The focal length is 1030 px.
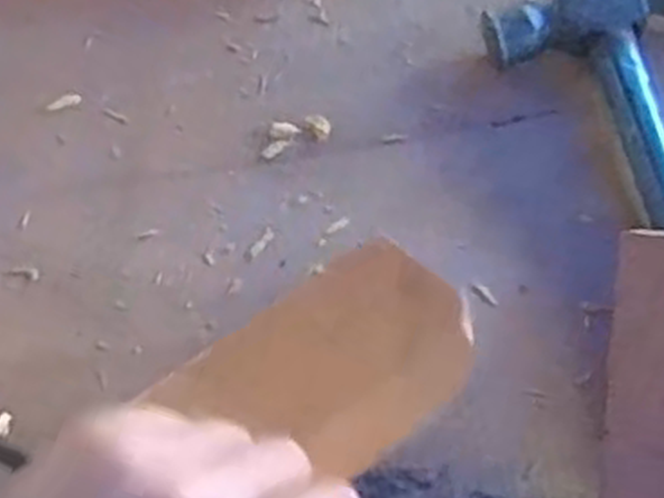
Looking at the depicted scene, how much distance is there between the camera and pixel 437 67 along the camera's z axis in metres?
0.507

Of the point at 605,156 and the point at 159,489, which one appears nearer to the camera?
the point at 159,489

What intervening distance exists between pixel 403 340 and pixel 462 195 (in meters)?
0.128

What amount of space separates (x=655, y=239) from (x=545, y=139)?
0.116m

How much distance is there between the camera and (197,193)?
495mm

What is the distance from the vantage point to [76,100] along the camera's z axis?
1.715 ft

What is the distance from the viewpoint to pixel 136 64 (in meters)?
0.529

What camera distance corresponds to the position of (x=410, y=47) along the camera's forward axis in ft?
1.684

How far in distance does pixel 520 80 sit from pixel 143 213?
0.193 m

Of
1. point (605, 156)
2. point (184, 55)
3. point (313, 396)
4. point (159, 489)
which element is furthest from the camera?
point (184, 55)

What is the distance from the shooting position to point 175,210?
492mm

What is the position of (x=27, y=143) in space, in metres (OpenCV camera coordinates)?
(-0.149, -0.052, 0.514)

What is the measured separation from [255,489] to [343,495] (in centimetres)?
2.9

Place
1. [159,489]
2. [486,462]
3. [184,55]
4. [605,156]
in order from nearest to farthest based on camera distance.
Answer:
[159,489] → [486,462] → [605,156] → [184,55]

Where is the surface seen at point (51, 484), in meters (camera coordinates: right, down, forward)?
(-0.082, 0.069, 0.308)

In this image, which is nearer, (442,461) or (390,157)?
(442,461)

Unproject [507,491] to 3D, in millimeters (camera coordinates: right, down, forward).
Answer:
(73, 100, 422)

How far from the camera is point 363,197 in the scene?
19.08 inches

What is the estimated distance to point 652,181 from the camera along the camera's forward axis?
1.475 feet

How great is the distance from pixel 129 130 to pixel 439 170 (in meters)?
0.155

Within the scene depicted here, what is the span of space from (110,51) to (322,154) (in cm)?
12.8

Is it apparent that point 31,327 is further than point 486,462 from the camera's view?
Yes

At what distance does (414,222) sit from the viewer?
0.478m
